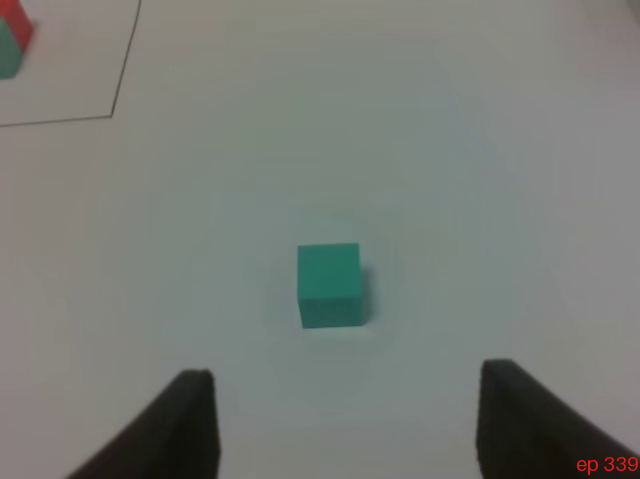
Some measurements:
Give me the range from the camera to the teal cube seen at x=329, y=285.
33.9 cm
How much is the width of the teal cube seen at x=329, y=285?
4.6 cm
